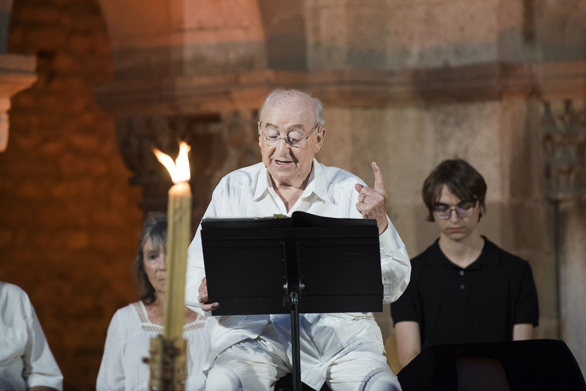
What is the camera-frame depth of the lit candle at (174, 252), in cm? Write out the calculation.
Edges: (172, 158), (177, 338)
True size across the line of sight: about 35.9 cm
Apparent size = sqrt((177 - 172)^2 + (338 - 158)^2) = 180 px
Focal length: about 1840 px
Depth = focal length * true size / apparent size = 1840 * 35.9 / 180 = 367.0 cm
